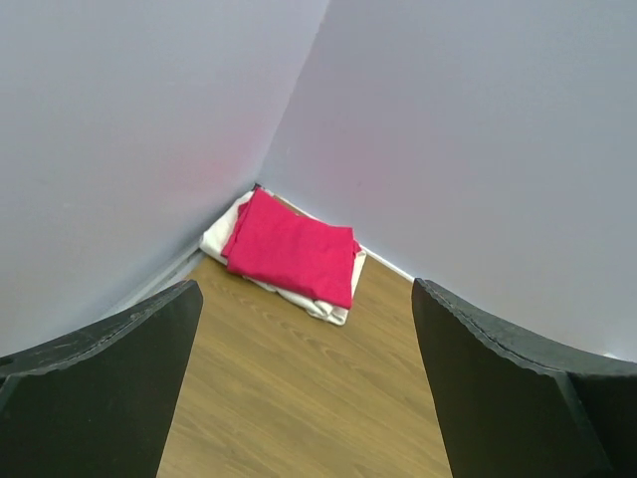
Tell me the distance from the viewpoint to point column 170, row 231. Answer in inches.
24.0 in
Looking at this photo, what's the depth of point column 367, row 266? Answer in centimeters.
83.5 cm
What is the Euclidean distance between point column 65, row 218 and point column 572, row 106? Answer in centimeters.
74.1 cm
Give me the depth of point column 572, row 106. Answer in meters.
0.638 m
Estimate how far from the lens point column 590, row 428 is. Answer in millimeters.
56 mm
